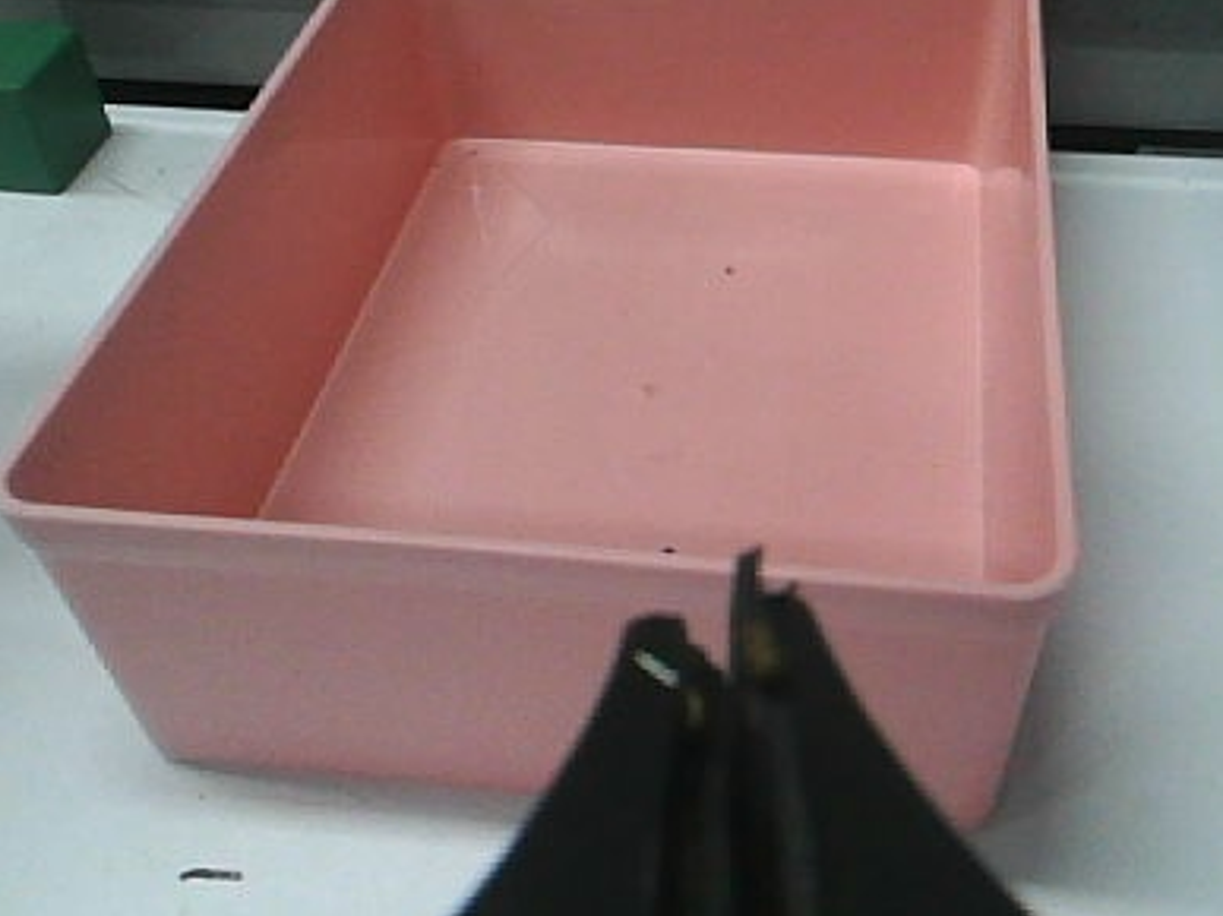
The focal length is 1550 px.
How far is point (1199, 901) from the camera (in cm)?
37.5
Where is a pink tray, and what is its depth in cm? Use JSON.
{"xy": [611, 260], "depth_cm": 57.1}
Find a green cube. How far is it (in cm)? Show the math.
Pixel: (4, 96)
Opposite edges: (9, 23), (9, 191)
Apparent span = 191 - 23 = 168 px
Real span ~ 6.6 cm
Distance = focal length * real span / apparent span = 1550 * 6.6 / 168 = 60.9 cm
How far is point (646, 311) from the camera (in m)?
0.548
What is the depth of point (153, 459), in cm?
41.5
